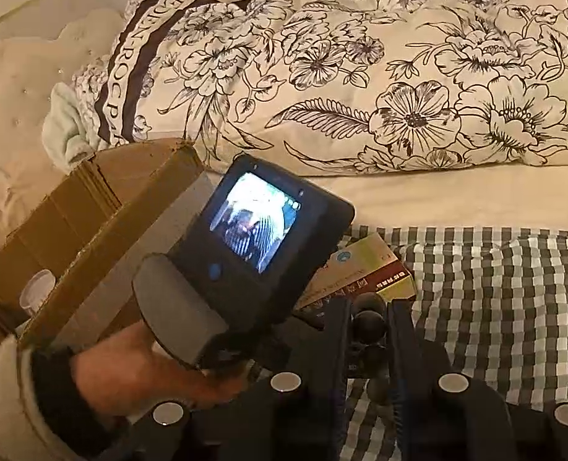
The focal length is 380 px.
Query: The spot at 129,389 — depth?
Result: around 195 millimeters
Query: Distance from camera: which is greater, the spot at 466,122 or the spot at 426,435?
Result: the spot at 466,122
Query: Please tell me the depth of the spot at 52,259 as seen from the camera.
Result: around 443 millimeters
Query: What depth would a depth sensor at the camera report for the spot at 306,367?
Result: around 87 millimeters
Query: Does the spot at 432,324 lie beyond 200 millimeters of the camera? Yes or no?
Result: yes
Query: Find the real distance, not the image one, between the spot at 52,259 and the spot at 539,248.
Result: around 558 millimeters
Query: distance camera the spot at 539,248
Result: around 280 millimeters
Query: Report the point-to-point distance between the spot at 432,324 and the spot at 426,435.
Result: around 250 millimeters
